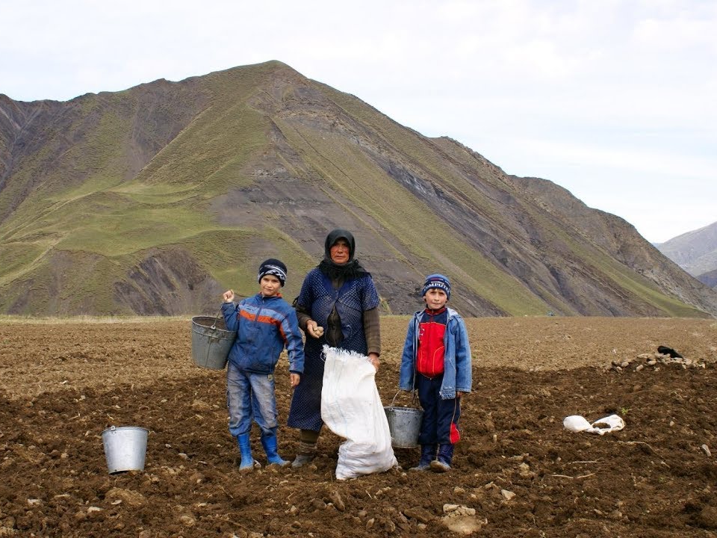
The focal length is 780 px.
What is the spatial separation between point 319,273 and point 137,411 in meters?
3.16

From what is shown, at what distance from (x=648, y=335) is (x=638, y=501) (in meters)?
20.2

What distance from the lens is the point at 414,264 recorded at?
56802 mm

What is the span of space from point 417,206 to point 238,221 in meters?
25.6

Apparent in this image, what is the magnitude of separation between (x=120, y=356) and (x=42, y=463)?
23.4ft

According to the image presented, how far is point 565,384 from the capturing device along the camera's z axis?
10.9 metres

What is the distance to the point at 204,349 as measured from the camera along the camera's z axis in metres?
6.08

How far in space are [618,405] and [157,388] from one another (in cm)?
548

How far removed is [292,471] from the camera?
19.8 feet

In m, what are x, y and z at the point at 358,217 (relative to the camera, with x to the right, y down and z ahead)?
(0.02, -3.96, 59.28)

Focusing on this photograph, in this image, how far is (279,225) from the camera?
5445 cm

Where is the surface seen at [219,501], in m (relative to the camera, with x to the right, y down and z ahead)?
(-0.93, 1.55, 5.18)

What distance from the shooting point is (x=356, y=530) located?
15.2ft

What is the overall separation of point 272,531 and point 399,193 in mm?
71040

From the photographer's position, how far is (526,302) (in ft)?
217

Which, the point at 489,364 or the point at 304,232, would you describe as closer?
the point at 489,364

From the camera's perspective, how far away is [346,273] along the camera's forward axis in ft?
20.4

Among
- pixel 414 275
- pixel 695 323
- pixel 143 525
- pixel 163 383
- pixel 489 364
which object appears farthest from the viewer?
pixel 414 275

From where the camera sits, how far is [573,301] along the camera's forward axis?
75.8 m

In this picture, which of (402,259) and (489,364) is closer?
(489,364)

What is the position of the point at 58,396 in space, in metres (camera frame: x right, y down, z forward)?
(-3.35, 1.42, 8.61)

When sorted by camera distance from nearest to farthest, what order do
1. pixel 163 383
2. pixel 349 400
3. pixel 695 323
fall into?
pixel 349 400, pixel 163 383, pixel 695 323

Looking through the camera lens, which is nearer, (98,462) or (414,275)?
(98,462)
